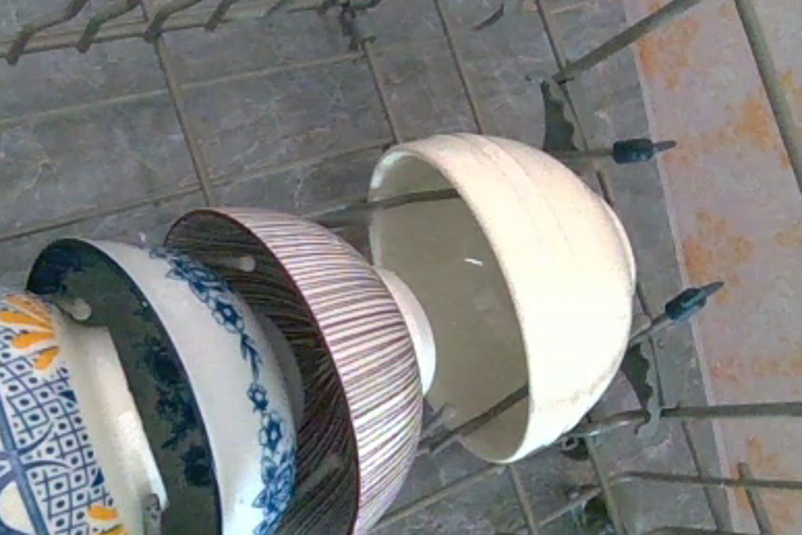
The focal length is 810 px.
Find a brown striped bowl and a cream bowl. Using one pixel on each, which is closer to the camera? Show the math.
Brown striped bowl: at (338, 316), depth ≈ 20.7 cm
Cream bowl: at (517, 268), depth ≈ 23.1 cm
Comparison: 20.7 < 23.1
Answer: brown striped bowl
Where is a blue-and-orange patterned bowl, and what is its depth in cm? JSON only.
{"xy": [1, 455], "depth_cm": 17.6}
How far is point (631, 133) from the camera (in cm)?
45.5
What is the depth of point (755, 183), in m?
0.47
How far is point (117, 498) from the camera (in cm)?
19.6
